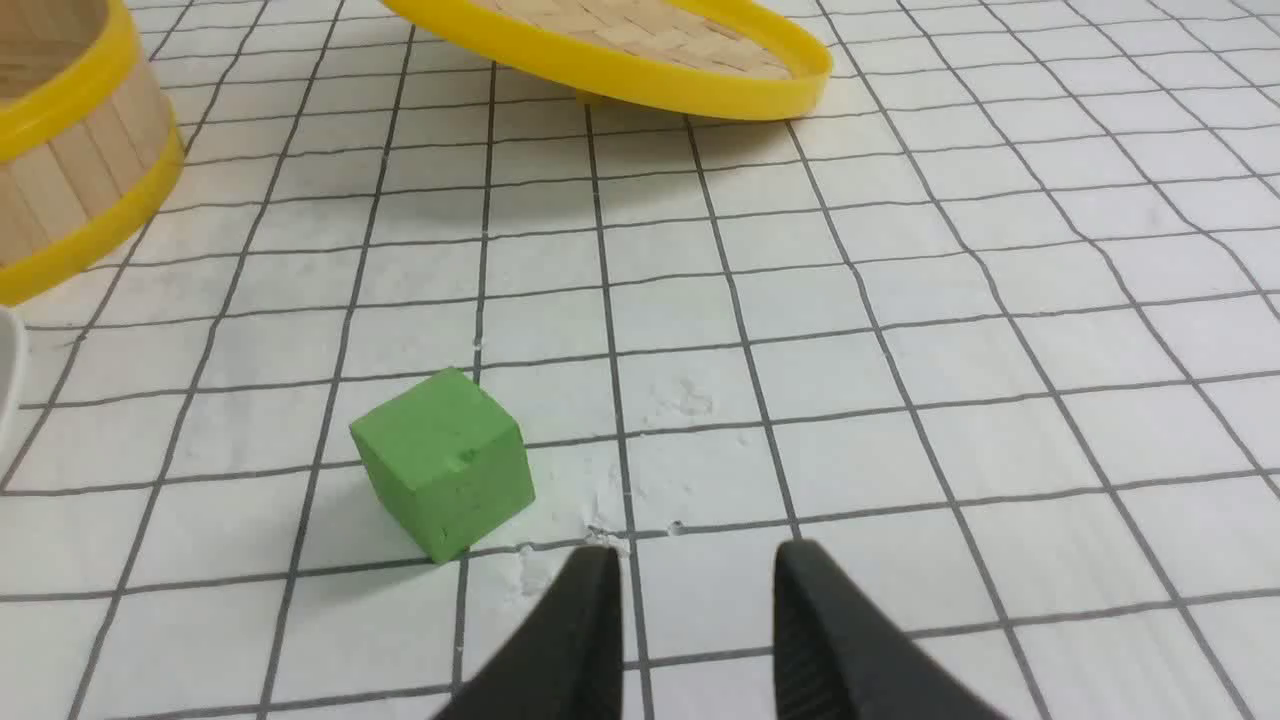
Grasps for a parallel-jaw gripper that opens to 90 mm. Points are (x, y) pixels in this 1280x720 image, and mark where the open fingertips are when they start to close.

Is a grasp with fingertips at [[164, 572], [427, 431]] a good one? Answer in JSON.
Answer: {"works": false, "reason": "finger_hits_object"}

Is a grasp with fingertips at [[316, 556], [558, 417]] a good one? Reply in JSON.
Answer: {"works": true}

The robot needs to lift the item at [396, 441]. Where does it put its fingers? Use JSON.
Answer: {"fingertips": [[366, 544], [528, 436]]}

